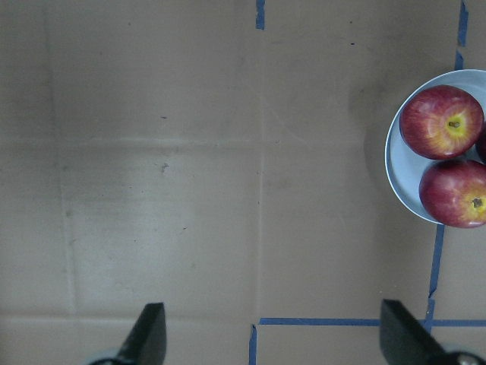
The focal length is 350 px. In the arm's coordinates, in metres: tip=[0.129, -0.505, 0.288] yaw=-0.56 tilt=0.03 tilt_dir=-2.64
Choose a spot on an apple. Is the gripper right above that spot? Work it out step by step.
Apple: at (443, 118)
Spot straight below the gripper: (258, 201)
Error right in the picture ~ 0.186 m
Error up in the picture ~ 0.097 m
Picture right, in the arm's axes = (cos(yaw), sin(yaw)) = (cos(-0.56), sin(-0.56)) = (0.847, -0.531)
Picture up, in the arm's axes = (-sin(yaw), cos(yaw)) = (0.531, 0.847)
Move = error right * picture right + error up * picture up = 0.186 * (0.847, -0.531) + 0.097 * (0.531, 0.847) = (0.209, -0.017) m
Goal = tip + move = (0.129, -0.505) + (0.209, -0.017) = (0.338, -0.522) m
Distance to move = sqrt(0.209**2 + (-0.017)**2) = 0.210 m
Lined up (within 0.02 m)? 0.210 >= 0.02, so no
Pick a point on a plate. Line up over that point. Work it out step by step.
Plate: at (405, 166)
Spot straight below the gripper: (258, 201)
Error right in the picture ~ 0.180 m
Error up in the picture ~ 0.042 m
Picture right, in the arm's axes = (cos(yaw), sin(yaw)) = (cos(-0.56), sin(-0.56)) = (0.847, -0.531)
Picture up, in the arm's axes = (-sin(yaw), cos(yaw)) = (0.531, 0.847)
Move = error right * picture right + error up * picture up = 0.180 * (0.847, -0.531) + 0.042 * (0.531, 0.847) = (0.175, -0.060) m
Goal = tip + move = (0.129, -0.505) + (0.175, -0.060) = (0.304, -0.565) m
Distance to move = sqrt(0.175**2 + (-0.060)**2) = 0.185 m
Lined up already (within 0.02 m)? 0.185 >= 0.02, so no
